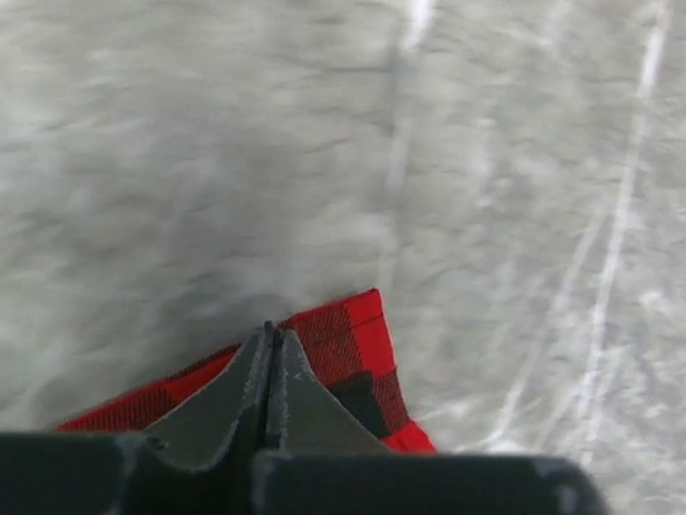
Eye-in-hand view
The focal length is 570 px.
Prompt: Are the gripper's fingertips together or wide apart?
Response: Together, or nearly so

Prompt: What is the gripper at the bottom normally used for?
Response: Grasping and picking up objects

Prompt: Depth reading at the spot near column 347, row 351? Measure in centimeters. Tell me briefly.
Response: 16.0 centimeters or so.

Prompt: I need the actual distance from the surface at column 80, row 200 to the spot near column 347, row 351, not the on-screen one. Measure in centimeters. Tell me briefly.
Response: Around 8.1 centimeters, point to point.

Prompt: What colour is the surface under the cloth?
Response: The surface is grey with whitish streaks.

